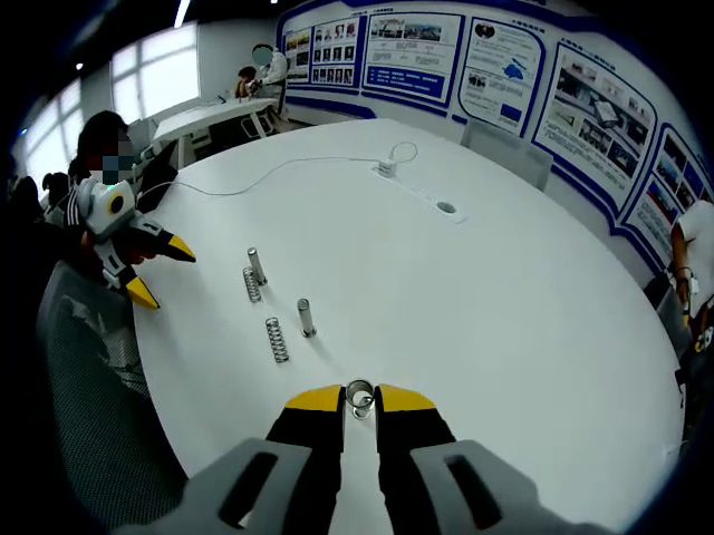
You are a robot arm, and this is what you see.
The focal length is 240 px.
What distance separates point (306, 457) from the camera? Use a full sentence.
From the lens, point (306, 457) is about 4.8 cm away.
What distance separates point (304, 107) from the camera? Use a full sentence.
From the lens, point (304, 107) is about 306.9 cm away.
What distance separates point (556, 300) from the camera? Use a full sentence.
From the lens, point (556, 300) is about 32.4 cm away.
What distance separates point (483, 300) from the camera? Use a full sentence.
From the lens, point (483, 300) is about 31.0 cm away.
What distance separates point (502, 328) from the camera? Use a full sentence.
From the lens, point (502, 328) is about 28.1 cm away.
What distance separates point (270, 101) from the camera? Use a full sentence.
From the lens, point (270, 101) is about 159.9 cm away.
